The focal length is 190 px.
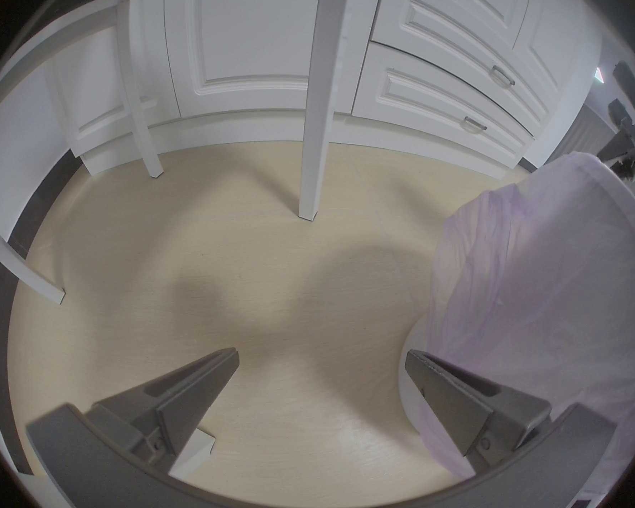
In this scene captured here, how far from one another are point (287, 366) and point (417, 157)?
630mm

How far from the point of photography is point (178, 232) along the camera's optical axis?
25.3 cm

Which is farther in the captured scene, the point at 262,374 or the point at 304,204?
the point at 304,204

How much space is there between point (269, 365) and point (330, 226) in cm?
21.2

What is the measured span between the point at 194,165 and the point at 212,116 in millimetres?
126

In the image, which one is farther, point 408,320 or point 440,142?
point 440,142

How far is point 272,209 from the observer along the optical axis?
11.80 inches

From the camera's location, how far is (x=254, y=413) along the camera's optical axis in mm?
146

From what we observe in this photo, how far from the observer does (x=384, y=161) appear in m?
0.444

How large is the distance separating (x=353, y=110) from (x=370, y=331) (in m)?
0.473

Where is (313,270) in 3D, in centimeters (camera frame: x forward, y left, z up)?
(24.7, 0.5, -2.2)

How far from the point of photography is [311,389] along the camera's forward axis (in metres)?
0.167

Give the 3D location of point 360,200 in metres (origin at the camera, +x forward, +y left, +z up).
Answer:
(0.340, -0.081, 0.102)

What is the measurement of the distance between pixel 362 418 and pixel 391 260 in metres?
0.217

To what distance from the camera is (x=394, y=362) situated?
191 millimetres

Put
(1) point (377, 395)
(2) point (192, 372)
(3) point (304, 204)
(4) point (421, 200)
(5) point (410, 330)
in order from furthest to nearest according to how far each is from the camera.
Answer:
(4) point (421, 200)
(3) point (304, 204)
(5) point (410, 330)
(1) point (377, 395)
(2) point (192, 372)

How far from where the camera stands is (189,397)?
49 millimetres

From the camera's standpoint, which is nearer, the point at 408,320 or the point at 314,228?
the point at 408,320

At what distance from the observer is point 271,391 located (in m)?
0.162

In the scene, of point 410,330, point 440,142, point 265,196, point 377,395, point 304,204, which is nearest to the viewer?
point 377,395

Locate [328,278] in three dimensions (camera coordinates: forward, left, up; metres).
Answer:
(0.243, -0.015, -0.033)

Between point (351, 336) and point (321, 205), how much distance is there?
21.6cm

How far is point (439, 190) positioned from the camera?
16.33 inches
